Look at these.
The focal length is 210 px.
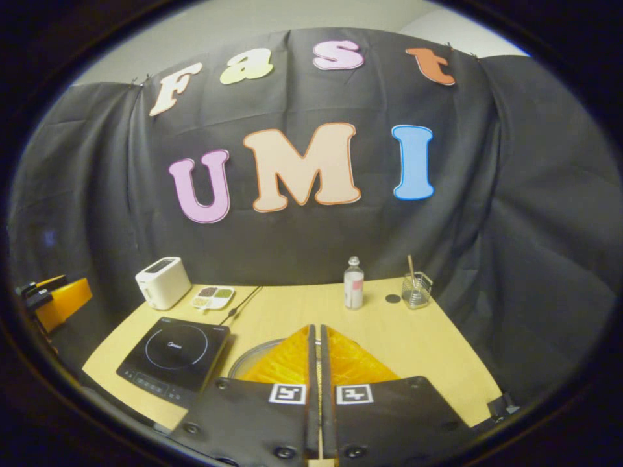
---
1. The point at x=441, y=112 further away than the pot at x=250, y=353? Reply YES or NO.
YES.
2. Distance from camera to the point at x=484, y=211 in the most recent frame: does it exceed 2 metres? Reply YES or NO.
NO.
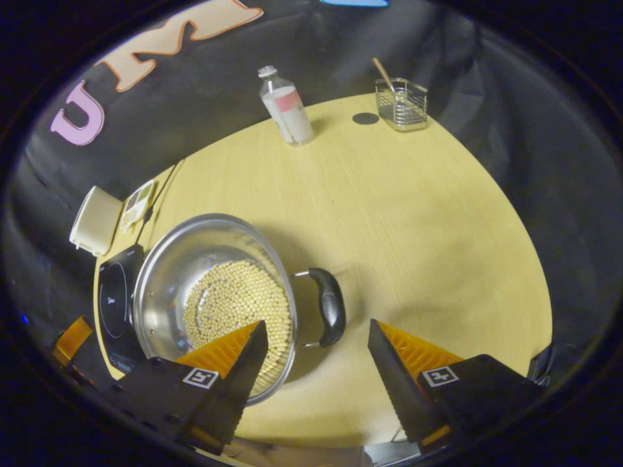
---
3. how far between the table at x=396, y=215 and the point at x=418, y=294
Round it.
0.12 metres
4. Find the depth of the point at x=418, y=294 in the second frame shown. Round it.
0.21 metres.
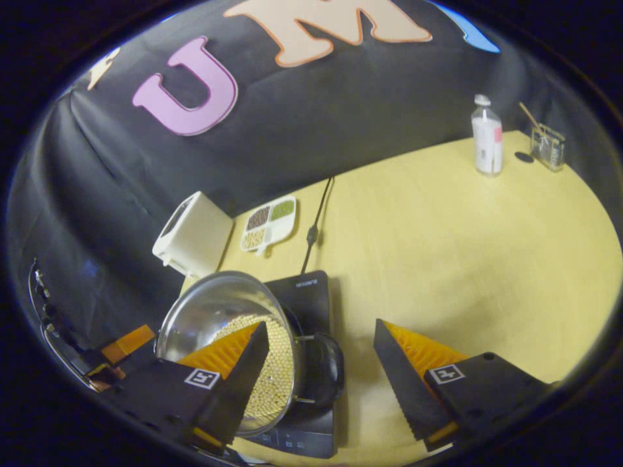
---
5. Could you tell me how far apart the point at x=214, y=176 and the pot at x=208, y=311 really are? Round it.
Best guess: 0.41 metres.
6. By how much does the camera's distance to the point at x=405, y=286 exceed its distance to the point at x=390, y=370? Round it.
Around 0.17 metres deeper.
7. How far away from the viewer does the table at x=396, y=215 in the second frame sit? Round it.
Estimated at 0.25 metres.
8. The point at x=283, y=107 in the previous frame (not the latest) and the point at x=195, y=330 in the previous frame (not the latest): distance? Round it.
That's roughly 0.42 metres.
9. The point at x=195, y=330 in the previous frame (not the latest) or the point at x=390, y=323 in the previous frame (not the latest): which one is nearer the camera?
It looks like the point at x=390, y=323 in the previous frame (not the latest) is nearer.
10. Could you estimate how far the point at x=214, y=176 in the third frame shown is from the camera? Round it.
It's about 0.50 metres away.
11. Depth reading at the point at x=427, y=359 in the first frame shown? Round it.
Roughly 0.36 metres from the viewpoint.
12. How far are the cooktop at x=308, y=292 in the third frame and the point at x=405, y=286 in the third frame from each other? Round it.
The distance is about 0.14 metres.
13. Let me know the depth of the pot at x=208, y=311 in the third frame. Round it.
0.26 metres or so.
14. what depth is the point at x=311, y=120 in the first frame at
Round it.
Estimated at 0.59 metres.
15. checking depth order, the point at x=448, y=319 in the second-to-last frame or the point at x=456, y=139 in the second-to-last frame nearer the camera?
The point at x=448, y=319 in the second-to-last frame is closest.
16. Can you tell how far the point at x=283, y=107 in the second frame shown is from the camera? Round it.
Somewhere near 0.28 metres.
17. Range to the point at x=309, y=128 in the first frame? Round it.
0.60 metres.
